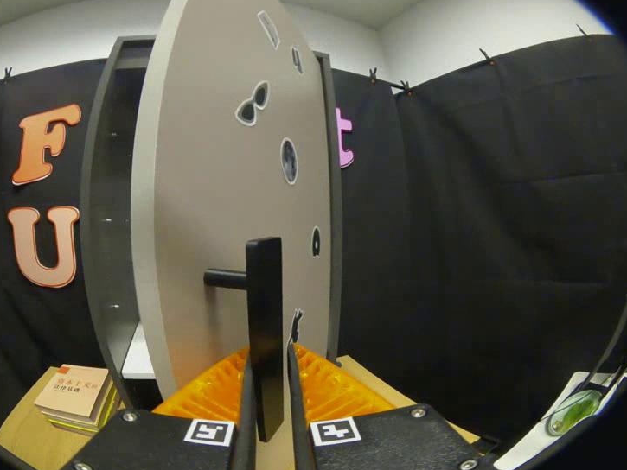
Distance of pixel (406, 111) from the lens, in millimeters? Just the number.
974
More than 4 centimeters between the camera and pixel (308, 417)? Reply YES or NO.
YES
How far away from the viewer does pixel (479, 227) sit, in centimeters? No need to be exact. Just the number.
81
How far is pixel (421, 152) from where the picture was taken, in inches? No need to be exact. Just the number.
38
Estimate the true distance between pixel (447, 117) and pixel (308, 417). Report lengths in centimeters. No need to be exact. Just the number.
107
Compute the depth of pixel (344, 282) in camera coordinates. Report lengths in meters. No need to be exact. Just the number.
0.93
